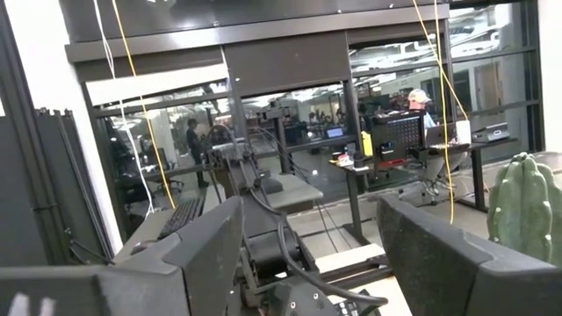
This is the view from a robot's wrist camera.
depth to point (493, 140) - 2.67m.
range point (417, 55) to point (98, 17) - 3.90m.
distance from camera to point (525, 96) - 4.23m.
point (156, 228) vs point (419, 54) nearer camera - Point (156, 228).
